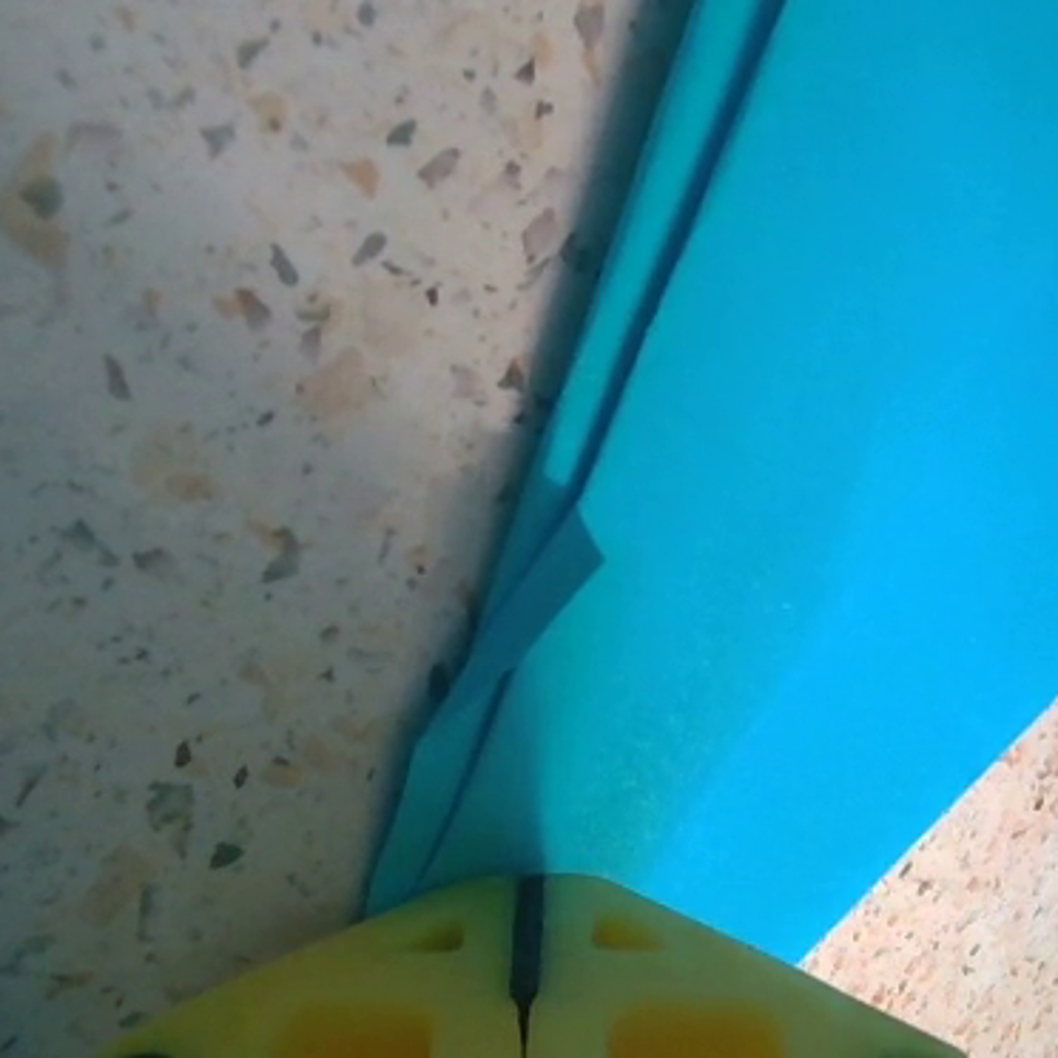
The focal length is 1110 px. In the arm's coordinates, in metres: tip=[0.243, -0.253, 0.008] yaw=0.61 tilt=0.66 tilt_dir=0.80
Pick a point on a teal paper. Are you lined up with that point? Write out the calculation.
Teal paper: at (834, 521)
Where the gripper would land, going straight down: (509, 926)
Gap right in the image ≈ 0.033 m
Gap up in the image ≈ 0.031 m
Image right, in the arm's axes = (cos(yaw), sin(yaw)) = (cos(0.61), sin(0.61)) = (0.820, 0.573)
Image up, in the arm's axes = (-sin(yaw), cos(yaw)) = (-0.573, 0.820)
Move = gap right * image right + gap up * image up = 0.033 * (0.820, 0.573) + 0.031 * (-0.573, 0.820) = (0.009, 0.044) m
New position = tip + move = (0.243, -0.253) + (0.009, 0.044) = (0.252, -0.209) m
Length of the move = sqrt(0.009^2 + 0.044^2) = 0.045 m
Lined up (within 0.02 m)? 0.045 >= 0.02, so no
